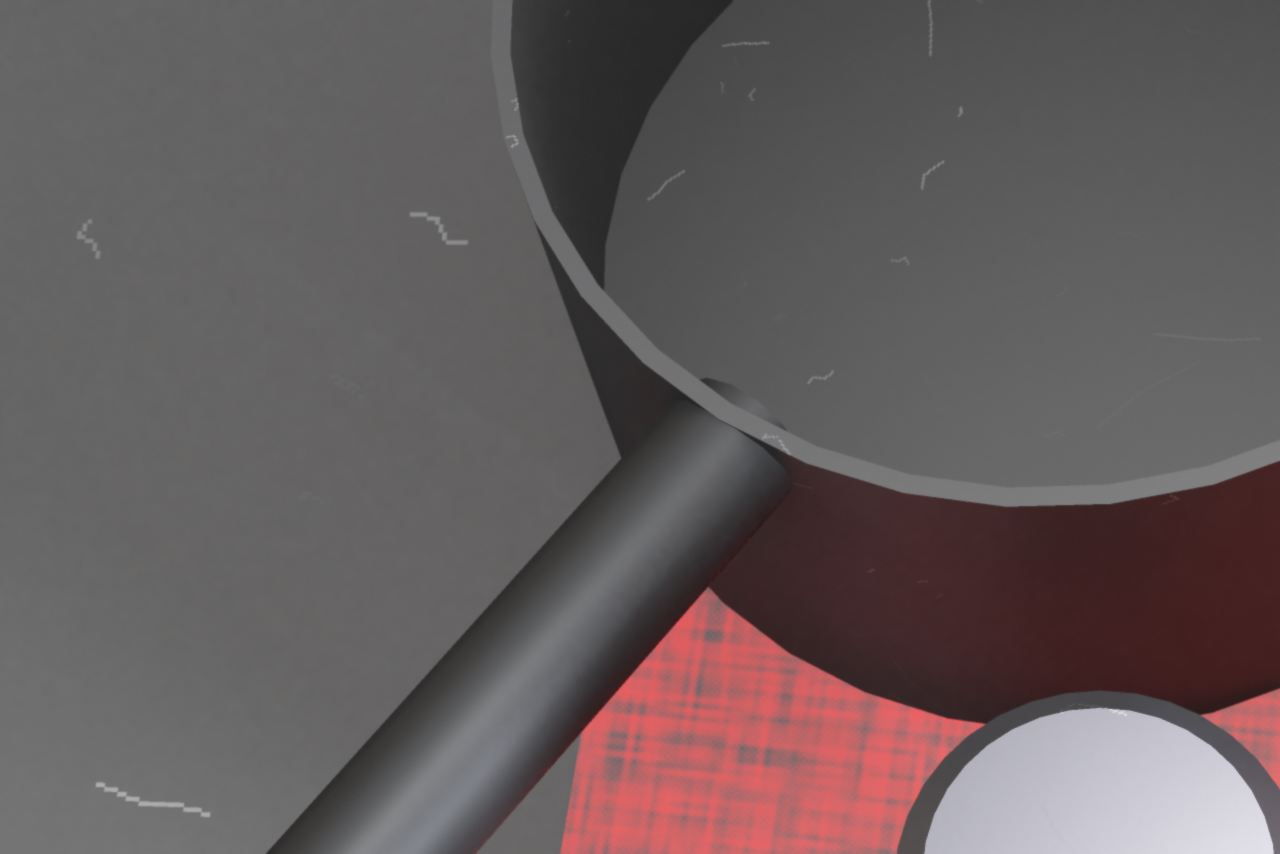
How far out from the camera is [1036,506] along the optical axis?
643mm

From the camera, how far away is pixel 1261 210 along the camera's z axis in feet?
2.494

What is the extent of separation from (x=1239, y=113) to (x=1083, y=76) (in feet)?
0.091

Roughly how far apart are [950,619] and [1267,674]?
0.061 meters

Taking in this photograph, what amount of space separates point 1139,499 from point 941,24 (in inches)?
6.43

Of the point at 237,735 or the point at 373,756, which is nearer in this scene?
the point at 373,756

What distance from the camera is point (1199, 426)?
74.5 cm

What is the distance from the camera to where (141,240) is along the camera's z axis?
0.789 metres

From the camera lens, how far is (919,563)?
67.1 centimetres

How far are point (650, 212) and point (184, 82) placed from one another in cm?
9.0

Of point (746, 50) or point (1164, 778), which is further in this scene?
point (746, 50)

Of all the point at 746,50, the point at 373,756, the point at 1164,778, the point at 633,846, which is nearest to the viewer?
the point at 1164,778

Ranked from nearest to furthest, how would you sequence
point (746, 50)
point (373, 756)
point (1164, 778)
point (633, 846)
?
point (1164, 778) → point (373, 756) → point (633, 846) → point (746, 50)

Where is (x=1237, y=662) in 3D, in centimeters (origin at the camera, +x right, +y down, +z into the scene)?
(9.4, 3.7, 71.0)

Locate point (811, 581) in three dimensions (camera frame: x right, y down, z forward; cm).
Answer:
(2.7, 2.4, 69.9)

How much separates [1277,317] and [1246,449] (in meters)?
0.025

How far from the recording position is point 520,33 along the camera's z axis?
0.695 meters

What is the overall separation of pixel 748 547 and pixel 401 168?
0.400ft

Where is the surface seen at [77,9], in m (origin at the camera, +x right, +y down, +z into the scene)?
(-0.101, -0.075, 0.811)

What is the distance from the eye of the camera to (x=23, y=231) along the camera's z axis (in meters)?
0.793

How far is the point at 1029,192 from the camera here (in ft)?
2.516

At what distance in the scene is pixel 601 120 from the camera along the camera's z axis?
759mm
